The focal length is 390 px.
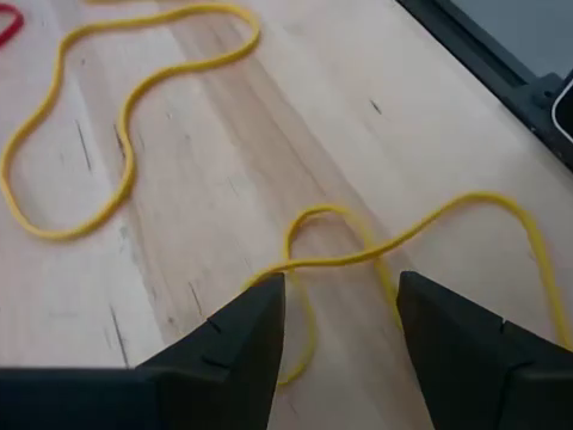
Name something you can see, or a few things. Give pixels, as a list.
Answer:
- yellow band (319, 256)

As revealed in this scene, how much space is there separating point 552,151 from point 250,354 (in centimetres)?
12.5

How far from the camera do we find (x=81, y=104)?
15.6 centimetres

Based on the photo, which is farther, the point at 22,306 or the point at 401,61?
the point at 401,61

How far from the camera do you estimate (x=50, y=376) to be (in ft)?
0.116

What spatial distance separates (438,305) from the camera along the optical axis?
8.1 cm

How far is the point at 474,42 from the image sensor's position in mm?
155

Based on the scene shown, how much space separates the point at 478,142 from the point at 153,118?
0.120 metres

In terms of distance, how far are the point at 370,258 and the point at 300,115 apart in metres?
0.062

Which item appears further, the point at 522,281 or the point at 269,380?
the point at 522,281

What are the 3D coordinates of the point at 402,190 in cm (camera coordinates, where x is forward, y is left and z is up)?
(12.7, -3.9, 0.8)

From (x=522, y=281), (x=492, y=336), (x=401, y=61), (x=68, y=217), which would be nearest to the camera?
(x=492, y=336)

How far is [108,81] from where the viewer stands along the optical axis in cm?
16.1

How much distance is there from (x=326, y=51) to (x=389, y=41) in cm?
2.7

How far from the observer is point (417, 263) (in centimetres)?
11.5

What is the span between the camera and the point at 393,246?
0.384 ft

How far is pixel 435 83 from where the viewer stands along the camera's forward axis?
14.8 centimetres

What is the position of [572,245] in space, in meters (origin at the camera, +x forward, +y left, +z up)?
(0.113, -0.088, -0.009)
